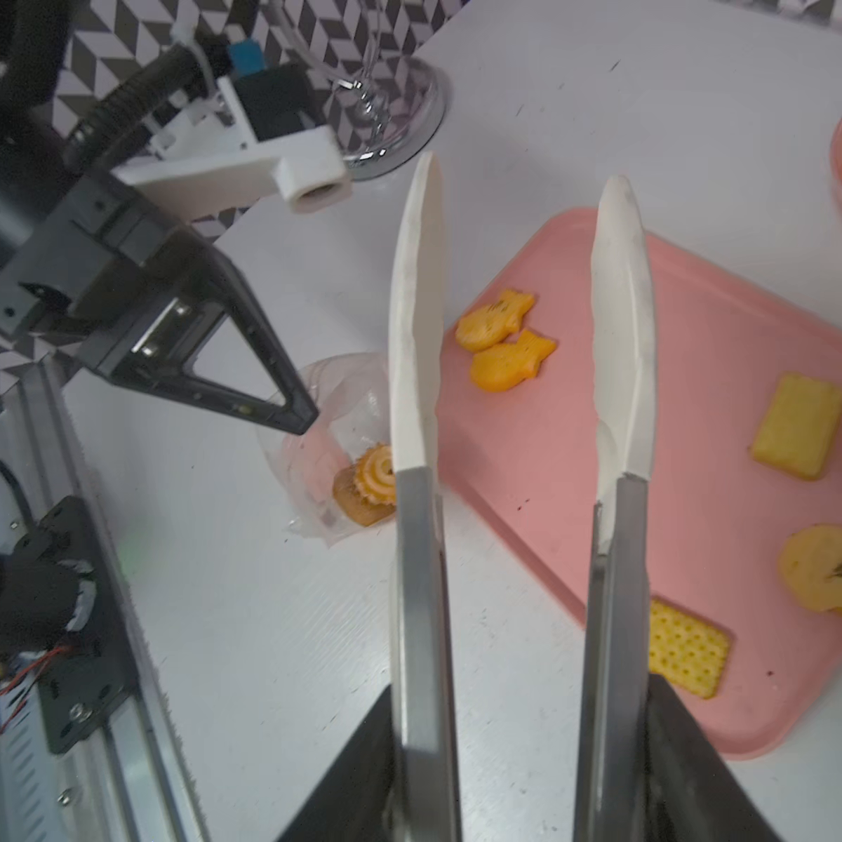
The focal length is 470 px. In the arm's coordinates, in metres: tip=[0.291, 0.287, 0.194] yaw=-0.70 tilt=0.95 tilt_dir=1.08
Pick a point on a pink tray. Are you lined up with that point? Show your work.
Pink tray: pixel (514, 440)
Spot straight below the gripper: (511, 708)
Gap right in the picture ≈ -0.036 m
Gap up in the picture ≈ 0.142 m
Picture right, in the arm's axes = (cos(yaw), sin(yaw)) = (cos(-0.70), sin(-0.70)) = (0.765, -0.644)
Picture up, in the arm's axes = (-sin(yaw), cos(yaw)) = (0.644, 0.765)
Move = gap right × picture right + gap up × picture up = -0.036 × (0.765, -0.644) + 0.142 × (0.644, 0.765) = (0.064, 0.132) m
Target = tip + move = (0.291, 0.287) + (0.064, 0.132) = (0.355, 0.419) m
Length of the move = √(0.064² + 0.132²) = 0.147 m
Lined up (within 0.02 m)? 0.147 ≥ 0.02, so no
